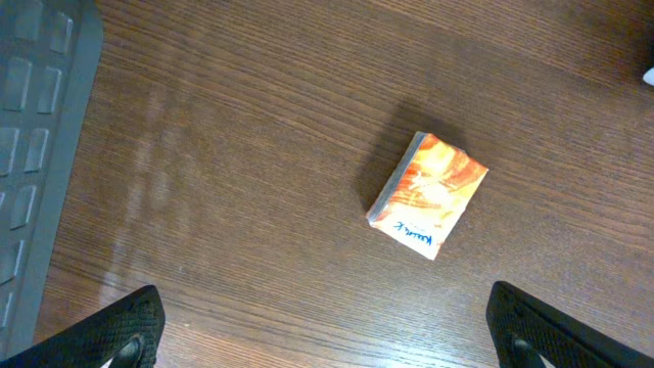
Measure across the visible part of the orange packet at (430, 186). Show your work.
True size ≈ 7.2 cm
Edge pixels: (398, 240), (454, 148)
Size in pixels = √((454 − 398)² + (240 − 148)²) = 108 px
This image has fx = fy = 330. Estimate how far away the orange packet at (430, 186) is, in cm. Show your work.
Distance from the camera = focal length × true size / size in pixels = 330 × 7.2 / 108 = 22.0 cm
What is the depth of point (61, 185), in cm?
24.4
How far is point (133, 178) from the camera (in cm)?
25.3
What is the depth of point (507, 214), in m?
0.254
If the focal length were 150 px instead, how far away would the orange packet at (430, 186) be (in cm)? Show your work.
Distance from the camera = focal length × true size / size in pixels = 150 × 7.2 / 108 = 10.0 cm
